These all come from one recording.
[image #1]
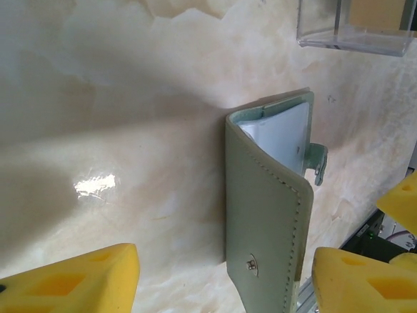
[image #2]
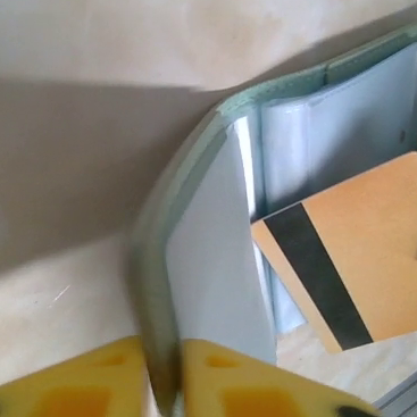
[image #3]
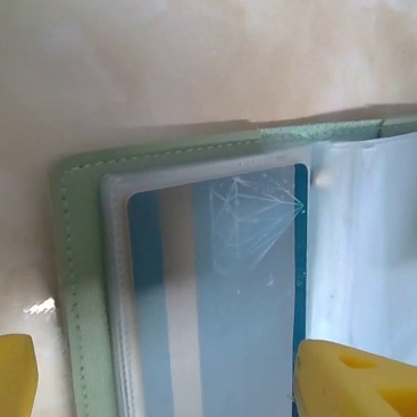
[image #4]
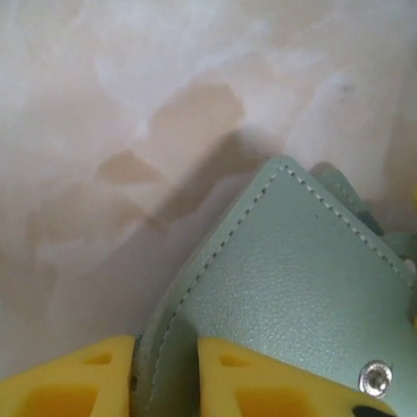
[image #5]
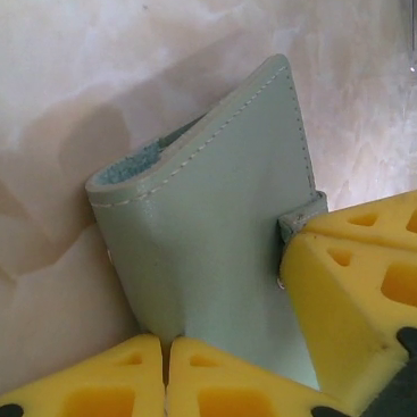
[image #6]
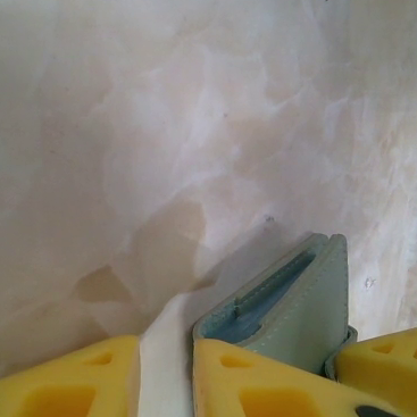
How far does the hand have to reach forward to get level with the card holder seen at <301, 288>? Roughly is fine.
34 mm
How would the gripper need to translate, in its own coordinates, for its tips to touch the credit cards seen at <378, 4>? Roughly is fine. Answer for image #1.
right by 67 mm, up by 78 mm and forward by 70 mm
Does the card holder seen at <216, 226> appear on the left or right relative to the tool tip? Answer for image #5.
right
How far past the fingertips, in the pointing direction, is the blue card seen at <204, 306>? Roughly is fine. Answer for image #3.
27 mm
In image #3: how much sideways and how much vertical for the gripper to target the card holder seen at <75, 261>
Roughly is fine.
left by 22 mm and up by 9 mm
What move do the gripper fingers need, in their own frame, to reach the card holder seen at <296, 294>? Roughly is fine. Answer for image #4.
right by 28 mm, up by 10 mm and forward by 9 mm
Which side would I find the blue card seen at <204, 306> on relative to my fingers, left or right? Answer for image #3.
right
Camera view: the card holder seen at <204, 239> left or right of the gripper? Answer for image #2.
right
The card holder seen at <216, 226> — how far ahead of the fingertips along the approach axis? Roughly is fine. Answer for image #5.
11 mm
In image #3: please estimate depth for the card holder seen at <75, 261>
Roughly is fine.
110 mm
